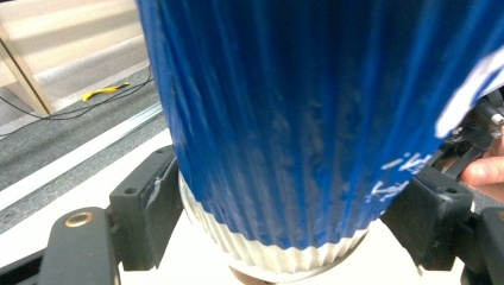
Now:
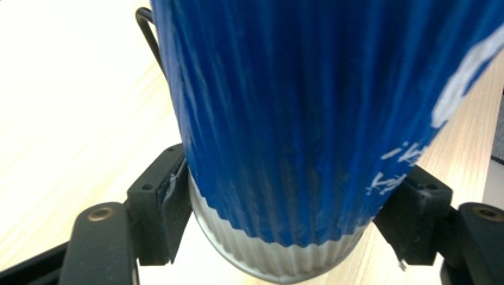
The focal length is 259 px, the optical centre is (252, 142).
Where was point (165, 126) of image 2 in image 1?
[216, 272]
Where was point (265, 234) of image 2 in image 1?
on the gripper
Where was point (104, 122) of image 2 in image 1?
[175, 261]
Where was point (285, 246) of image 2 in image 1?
moved
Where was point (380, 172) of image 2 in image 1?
on the gripper
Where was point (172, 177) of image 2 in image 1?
on the gripper
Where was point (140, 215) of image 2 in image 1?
on the gripper
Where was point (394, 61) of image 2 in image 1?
on the gripper
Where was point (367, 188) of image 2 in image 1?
on the gripper
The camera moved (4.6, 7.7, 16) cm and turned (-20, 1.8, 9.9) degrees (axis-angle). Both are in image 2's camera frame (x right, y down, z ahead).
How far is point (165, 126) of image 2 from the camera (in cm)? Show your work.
Match in image 1: (216, 272)
Lens distortion: small
Without the rotation = (216, 272) rotated by (20, -1.8, -9.9) degrees = (225, 177)
Parallax in x = 225 - 165 = 60 px
Pixels from centre = 225 - 252 = -27 px
Depth = (focal length × move right - pixels from centre × move ahead) / parallax = (259 × 4.6 - (-27) × 16) / 60 = (1191.4 - (-432)) / 60 = 1623.4 / 60 = 27.1 cm
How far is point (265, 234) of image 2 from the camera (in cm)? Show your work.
Match in image 1: it moves with the camera, so can't triangulate
Estimated depth ≈ 6.9 cm
